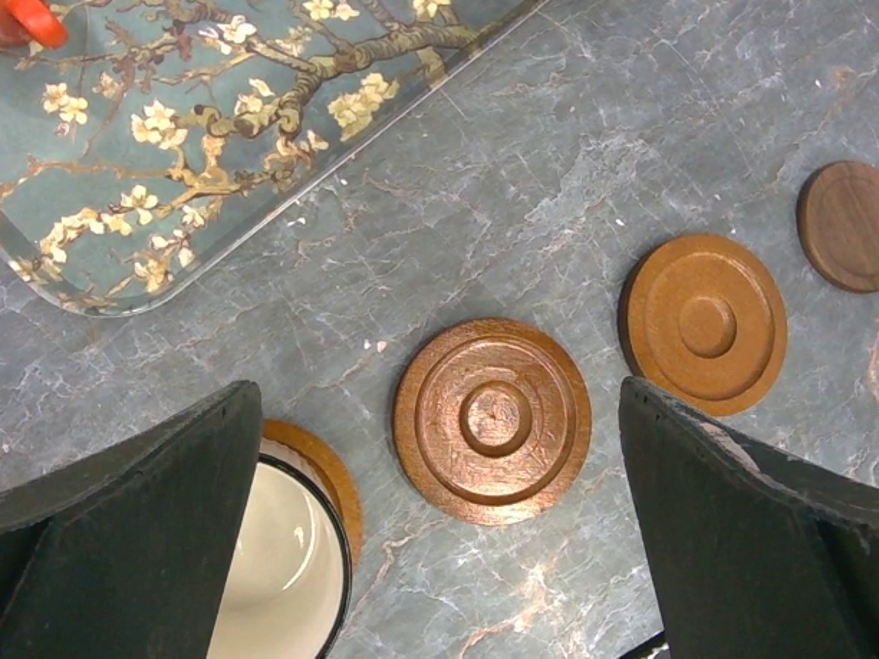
Sliding the camera sideways to centre the dark brown coaster at (855, 221), which way should it move, left or right?
(1) left (2) right
-> 2
Relative to the dark brown coaster at (855, 221), is steering to the right a move away from or toward it?
(1) away from (2) toward
-> 2
